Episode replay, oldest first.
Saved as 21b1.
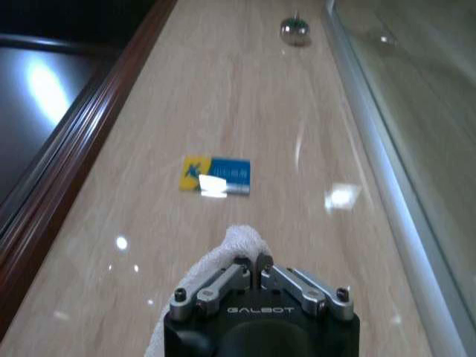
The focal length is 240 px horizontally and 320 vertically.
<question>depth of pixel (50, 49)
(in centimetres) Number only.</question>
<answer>81.6</answer>
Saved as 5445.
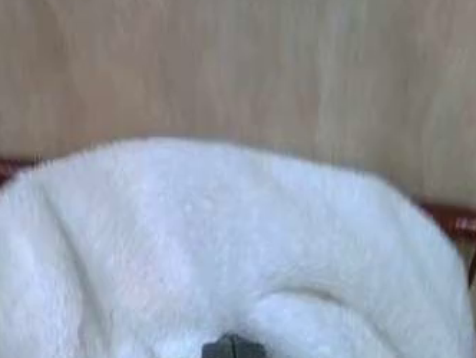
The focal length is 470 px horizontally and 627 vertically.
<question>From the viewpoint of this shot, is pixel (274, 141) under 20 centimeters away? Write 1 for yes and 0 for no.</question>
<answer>0</answer>
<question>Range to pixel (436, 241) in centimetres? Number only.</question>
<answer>26.9</answer>
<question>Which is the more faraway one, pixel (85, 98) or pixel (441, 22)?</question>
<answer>pixel (85, 98)</answer>
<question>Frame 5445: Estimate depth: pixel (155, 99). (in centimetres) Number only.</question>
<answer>28.2</answer>
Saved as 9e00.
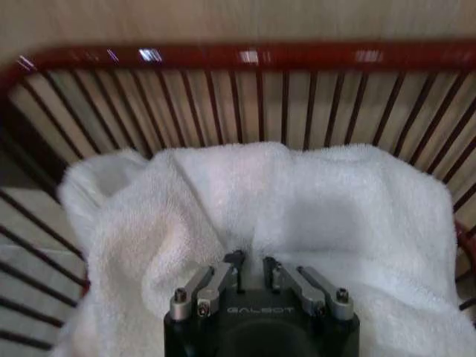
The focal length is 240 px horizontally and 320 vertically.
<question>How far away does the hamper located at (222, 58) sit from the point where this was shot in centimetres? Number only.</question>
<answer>17.2</answer>
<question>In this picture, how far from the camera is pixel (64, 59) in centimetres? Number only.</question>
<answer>18.1</answer>
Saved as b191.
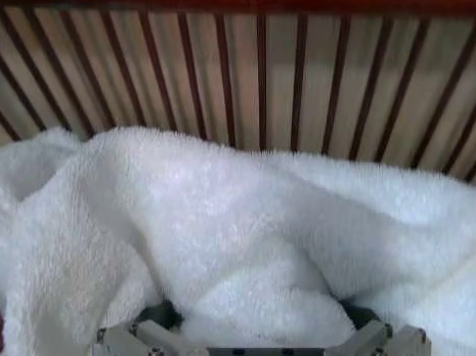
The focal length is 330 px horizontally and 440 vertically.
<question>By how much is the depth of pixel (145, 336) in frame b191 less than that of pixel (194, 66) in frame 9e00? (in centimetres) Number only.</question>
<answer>3.2</answer>
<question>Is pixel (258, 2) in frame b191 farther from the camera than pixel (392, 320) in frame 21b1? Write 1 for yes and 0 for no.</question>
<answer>0</answer>
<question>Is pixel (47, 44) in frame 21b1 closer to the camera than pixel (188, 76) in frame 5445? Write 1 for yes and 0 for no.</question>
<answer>0</answer>
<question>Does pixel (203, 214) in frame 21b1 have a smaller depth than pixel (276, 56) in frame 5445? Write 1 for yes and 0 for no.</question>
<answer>0</answer>
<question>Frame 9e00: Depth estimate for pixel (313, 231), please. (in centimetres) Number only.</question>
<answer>17.7</answer>
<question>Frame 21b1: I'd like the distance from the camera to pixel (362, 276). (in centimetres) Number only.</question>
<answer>32.6</answer>
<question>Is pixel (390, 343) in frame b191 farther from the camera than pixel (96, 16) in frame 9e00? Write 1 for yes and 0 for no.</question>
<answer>0</answer>
